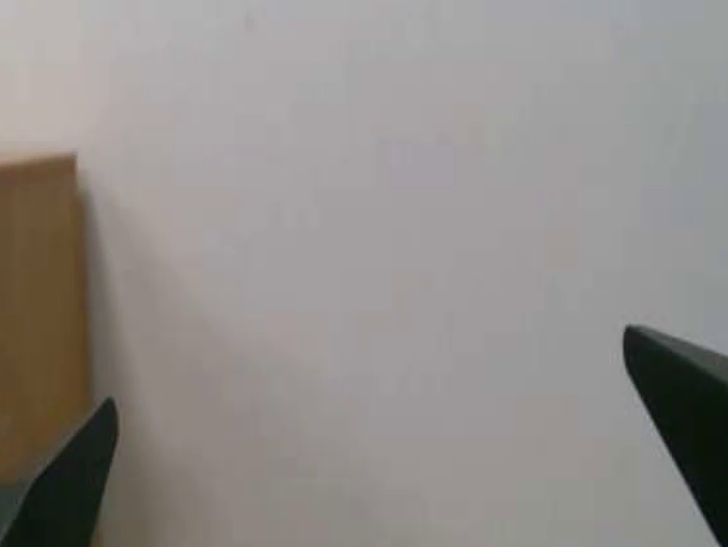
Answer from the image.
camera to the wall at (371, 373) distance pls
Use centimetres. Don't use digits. sixty-six centimetres
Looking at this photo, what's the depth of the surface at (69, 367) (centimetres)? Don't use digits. sixty-one centimetres
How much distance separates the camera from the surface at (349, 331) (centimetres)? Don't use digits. sixty-six centimetres
